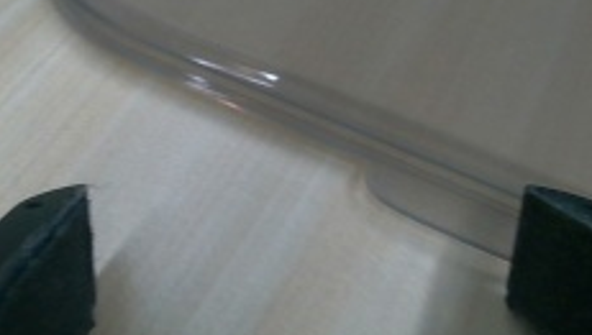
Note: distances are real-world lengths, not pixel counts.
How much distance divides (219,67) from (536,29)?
0.253 ft

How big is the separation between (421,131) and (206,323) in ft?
0.200

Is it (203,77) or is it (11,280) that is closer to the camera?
(11,280)

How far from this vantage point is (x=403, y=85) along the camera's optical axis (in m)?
0.129

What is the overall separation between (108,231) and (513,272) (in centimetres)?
7.7

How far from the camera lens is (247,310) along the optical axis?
0.332ft

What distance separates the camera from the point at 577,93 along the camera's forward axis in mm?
130

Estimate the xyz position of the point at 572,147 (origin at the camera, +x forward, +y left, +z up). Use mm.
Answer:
(123, -59, 4)

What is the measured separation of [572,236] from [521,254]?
0.013 meters

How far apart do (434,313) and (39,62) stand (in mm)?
102

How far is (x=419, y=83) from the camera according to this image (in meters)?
0.129

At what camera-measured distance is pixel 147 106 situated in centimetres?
12.2

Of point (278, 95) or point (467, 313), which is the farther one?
point (278, 95)

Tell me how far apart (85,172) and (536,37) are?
0.357 feet

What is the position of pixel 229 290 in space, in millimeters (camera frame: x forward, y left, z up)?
(103, 13, -23)

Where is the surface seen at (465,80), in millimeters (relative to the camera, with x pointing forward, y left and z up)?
(131, -38, 20)

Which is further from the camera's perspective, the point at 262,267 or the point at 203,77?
the point at 203,77

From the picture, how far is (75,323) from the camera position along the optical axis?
0.078 metres

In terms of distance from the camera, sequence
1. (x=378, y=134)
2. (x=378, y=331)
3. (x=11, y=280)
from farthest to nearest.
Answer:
(x=378, y=134)
(x=378, y=331)
(x=11, y=280)

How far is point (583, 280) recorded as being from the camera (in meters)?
0.079

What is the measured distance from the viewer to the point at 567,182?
0.119m

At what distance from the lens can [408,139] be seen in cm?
12.2

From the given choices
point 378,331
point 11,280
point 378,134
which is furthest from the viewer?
point 378,134
